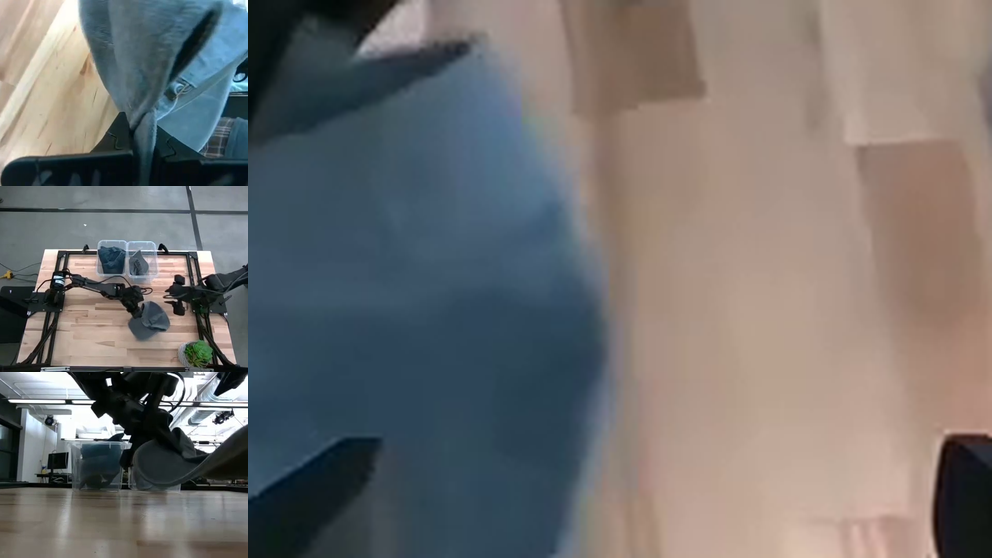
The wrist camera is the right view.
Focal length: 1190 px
> Please give distance of the point at (x=577, y=552) from the point at (x=745, y=274).
[1] 100 millimetres [2] 60 millimetres [3] 36 millimetres
1
> Estimate the distance between the camera and the point at (x=866, y=191).
[1] 239 millimetres [2] 1012 millimetres [3] 625 millimetres [4] 386 millimetres
4
> Now determine: the point at (x=563, y=81) or the point at (x=577, y=552), which is farther from the camera?
[1] the point at (x=563, y=81) [2] the point at (x=577, y=552)
1
> What's the distance from my viewpoint to the point at (x=548, y=111)?
[1] 187 millimetres [2] 91 millimetres [3] 383 millimetres
3
